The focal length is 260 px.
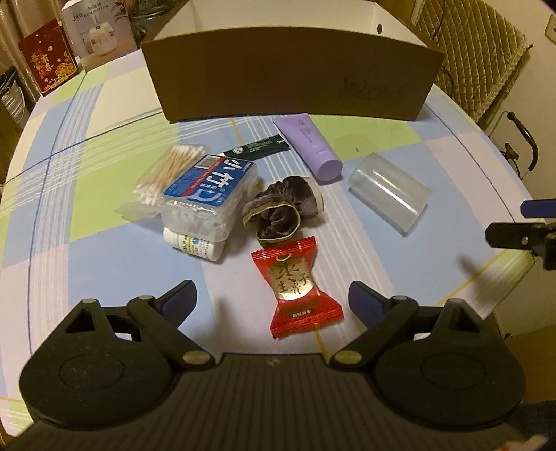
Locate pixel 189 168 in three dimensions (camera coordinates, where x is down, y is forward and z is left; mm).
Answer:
(-45, 209, 71)

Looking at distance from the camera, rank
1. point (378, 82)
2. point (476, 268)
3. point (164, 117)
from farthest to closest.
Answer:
1. point (164, 117)
2. point (378, 82)
3. point (476, 268)

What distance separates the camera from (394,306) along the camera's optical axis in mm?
95

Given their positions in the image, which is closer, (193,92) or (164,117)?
(193,92)

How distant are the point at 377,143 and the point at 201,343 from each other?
0.917 ft

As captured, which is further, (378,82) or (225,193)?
(378,82)

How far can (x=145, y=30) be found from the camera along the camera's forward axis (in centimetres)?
37.4

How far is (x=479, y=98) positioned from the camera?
549 millimetres

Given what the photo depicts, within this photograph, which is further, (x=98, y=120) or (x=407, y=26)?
(x=98, y=120)

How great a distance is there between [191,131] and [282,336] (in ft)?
0.816

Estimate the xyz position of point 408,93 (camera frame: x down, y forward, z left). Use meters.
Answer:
(-0.160, 0.264, -0.169)

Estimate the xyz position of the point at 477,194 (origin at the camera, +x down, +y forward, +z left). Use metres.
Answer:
(-0.035, 0.249, -0.255)

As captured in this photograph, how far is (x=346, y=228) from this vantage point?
22.7 centimetres

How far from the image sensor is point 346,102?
0.933 feet

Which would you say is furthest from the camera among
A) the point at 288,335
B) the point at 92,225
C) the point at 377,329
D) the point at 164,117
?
the point at 164,117

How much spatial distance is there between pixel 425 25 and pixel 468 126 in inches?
25.98

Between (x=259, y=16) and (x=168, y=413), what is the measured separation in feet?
1.712

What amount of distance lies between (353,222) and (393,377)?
19.0cm

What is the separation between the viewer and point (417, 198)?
207mm

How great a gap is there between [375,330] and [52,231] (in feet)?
1.074

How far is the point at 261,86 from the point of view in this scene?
263 mm

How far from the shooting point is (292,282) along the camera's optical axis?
6.92 inches

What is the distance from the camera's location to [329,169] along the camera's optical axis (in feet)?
0.768
